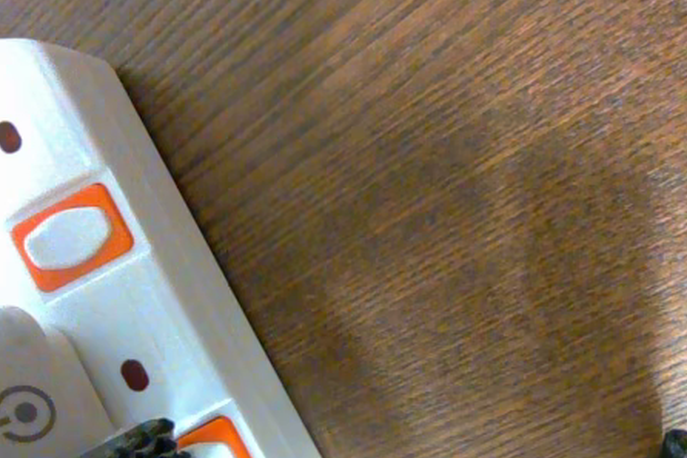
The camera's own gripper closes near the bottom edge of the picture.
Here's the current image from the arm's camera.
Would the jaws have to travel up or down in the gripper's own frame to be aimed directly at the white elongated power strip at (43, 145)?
For pointing at the white elongated power strip at (43, 145), the required vertical shift in the gripper's frame is up.
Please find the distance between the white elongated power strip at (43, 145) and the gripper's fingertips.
From the fingertips, the distance to the white elongated power strip at (43, 145) comes to 3.8 in.
